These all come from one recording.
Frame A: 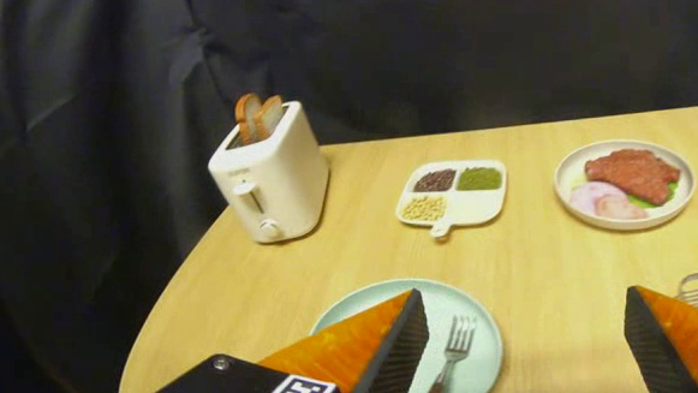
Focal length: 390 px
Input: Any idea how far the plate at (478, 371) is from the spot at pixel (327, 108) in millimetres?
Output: 692 millimetres
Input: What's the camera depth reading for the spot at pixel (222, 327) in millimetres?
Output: 493 millimetres
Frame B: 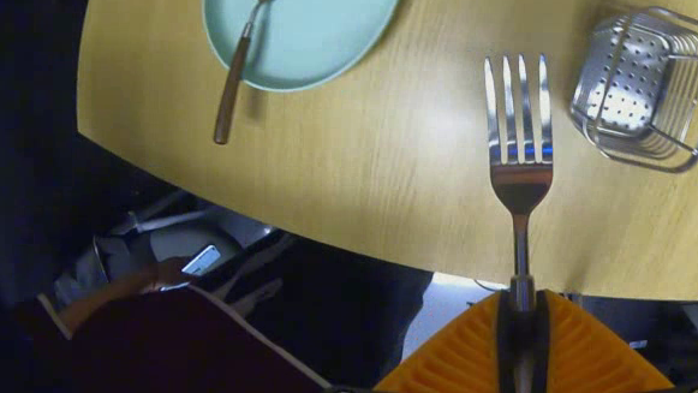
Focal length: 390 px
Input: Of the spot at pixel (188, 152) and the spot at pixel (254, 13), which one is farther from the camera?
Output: the spot at pixel (188, 152)
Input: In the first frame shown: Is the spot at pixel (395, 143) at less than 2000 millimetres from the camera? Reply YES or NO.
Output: YES
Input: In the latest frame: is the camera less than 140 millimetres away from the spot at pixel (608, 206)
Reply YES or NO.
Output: NO
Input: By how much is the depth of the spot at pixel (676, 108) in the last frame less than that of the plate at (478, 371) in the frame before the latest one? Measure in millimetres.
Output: 106 millimetres
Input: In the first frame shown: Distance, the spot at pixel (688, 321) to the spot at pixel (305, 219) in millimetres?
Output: 540 millimetres
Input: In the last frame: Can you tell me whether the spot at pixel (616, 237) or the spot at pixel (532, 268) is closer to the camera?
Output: the spot at pixel (616, 237)
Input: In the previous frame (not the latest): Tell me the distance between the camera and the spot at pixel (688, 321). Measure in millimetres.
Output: 85 millimetres
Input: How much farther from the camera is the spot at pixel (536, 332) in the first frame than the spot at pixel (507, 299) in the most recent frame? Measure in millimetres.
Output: 206 millimetres
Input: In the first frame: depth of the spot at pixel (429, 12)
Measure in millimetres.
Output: 630 millimetres
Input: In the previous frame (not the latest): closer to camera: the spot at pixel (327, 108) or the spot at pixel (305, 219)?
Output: the spot at pixel (305, 219)
